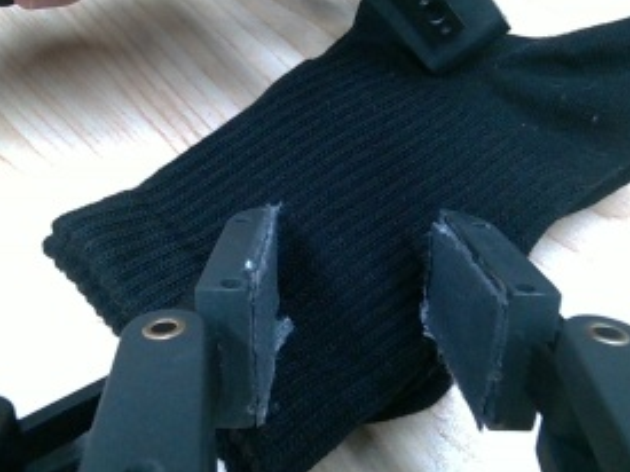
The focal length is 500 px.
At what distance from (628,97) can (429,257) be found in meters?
0.069

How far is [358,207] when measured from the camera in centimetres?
10.9

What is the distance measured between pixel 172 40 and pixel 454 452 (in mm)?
156

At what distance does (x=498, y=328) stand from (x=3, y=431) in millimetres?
61

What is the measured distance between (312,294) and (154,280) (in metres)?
0.032

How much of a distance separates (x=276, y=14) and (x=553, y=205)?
12.0 cm

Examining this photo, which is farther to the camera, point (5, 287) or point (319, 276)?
point (5, 287)

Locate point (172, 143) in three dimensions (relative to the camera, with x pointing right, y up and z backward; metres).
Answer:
(-0.043, 0.028, -0.151)

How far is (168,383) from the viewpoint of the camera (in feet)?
0.182

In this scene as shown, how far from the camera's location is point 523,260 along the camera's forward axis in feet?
0.246

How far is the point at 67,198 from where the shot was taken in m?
0.143

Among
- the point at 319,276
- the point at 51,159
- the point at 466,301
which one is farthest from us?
the point at 51,159

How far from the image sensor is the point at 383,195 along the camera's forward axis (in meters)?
0.111

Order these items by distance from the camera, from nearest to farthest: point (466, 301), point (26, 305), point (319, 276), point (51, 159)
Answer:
point (466, 301) → point (319, 276) → point (26, 305) → point (51, 159)

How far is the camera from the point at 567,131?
0.122 metres

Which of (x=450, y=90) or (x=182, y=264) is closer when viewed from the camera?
(x=182, y=264)

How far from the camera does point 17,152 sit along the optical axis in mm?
152

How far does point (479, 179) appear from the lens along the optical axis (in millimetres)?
114

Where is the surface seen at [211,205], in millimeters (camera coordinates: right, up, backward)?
(-23, 7, -111)

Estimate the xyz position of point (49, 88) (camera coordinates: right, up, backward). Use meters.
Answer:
(-0.089, 0.050, -0.166)

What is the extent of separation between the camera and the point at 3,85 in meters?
0.168

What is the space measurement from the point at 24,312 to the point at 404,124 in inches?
4.22
